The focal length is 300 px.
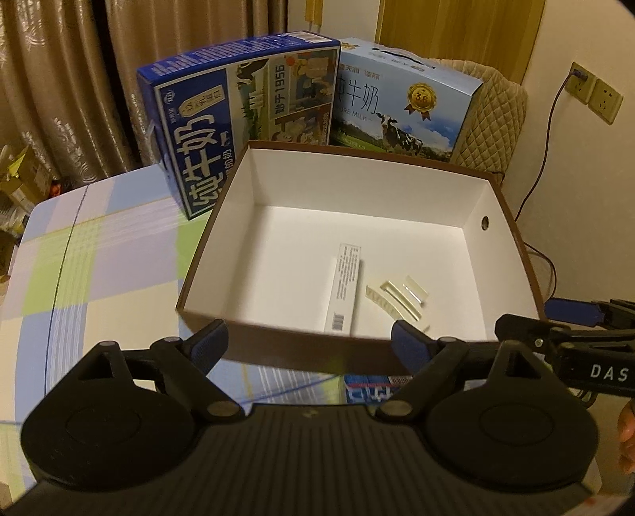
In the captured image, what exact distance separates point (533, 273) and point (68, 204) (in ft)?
2.46

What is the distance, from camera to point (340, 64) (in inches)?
16.49

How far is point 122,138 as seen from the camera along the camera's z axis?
1172 millimetres

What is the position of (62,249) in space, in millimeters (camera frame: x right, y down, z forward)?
(-422, -3, 373)

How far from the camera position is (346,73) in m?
0.42

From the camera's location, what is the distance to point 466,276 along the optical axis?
0.39 meters

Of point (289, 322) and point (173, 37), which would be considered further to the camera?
point (173, 37)

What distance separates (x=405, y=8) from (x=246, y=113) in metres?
0.40

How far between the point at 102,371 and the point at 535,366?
0.442 feet

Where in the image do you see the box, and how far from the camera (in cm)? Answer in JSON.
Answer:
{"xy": [512, 238], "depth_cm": 29.4}

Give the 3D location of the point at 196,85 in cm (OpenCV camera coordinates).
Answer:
(-13.0, -19.2, 28.4)

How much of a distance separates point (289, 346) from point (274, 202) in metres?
0.26

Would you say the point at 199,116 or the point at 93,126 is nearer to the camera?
the point at 199,116

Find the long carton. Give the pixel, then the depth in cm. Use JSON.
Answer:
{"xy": [346, 289], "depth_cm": 32.3}

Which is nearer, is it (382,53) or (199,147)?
(199,147)

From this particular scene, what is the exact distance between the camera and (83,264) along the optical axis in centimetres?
36.0

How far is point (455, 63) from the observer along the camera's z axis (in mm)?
485

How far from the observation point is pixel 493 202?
1.123ft

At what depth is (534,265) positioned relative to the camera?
0.72 meters
